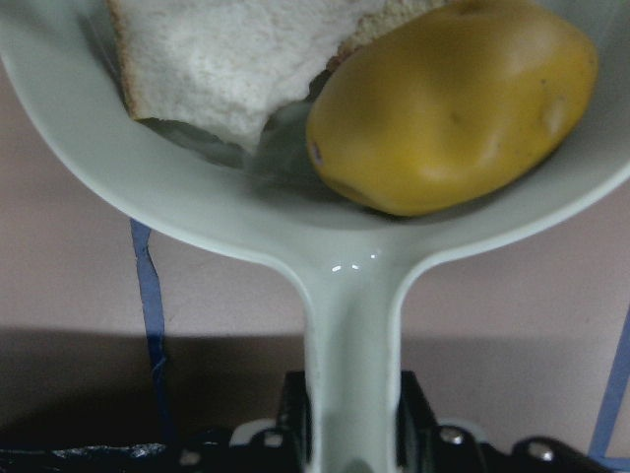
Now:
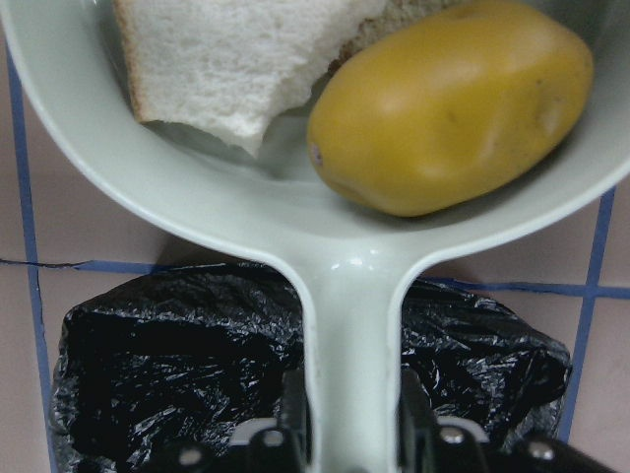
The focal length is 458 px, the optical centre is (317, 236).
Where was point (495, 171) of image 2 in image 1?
moved
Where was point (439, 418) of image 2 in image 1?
on the gripper
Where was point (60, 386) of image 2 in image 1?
out of view
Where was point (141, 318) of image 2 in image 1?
out of view
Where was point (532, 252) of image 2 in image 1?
[509, 416]
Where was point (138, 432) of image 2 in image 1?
out of view
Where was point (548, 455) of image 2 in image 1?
on the gripper
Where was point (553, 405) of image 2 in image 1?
out of view
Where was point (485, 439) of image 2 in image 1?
on the gripper
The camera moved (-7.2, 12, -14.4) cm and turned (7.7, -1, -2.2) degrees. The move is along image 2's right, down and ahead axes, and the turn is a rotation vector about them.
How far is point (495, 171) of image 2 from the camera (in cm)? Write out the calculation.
Same point in image 1: it moved, so can't triangulate
Depth ≈ 14.0 cm
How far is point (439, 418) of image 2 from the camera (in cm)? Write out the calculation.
Same point in image 1: it moves with the camera, so can't triangulate
Depth ≈ 11.6 cm
